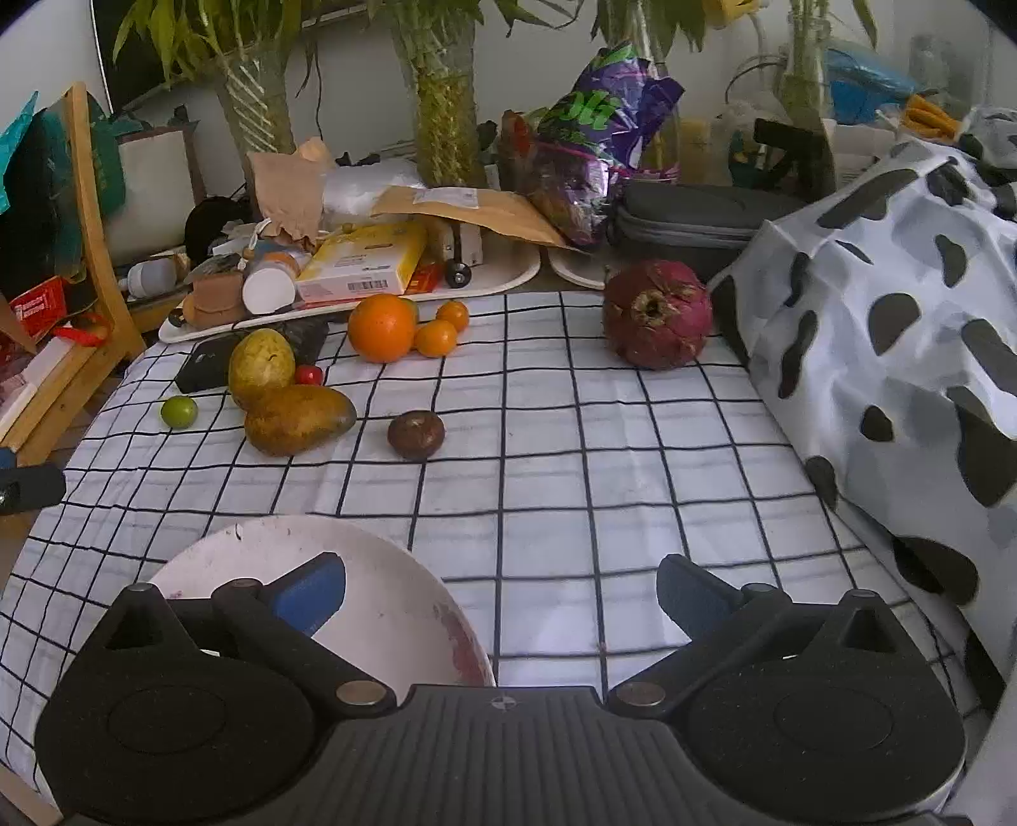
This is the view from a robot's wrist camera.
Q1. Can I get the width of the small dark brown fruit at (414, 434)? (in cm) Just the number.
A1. 3.4

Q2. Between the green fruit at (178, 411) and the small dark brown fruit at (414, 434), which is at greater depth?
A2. green fruit

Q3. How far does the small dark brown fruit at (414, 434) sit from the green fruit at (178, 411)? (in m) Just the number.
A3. 0.214

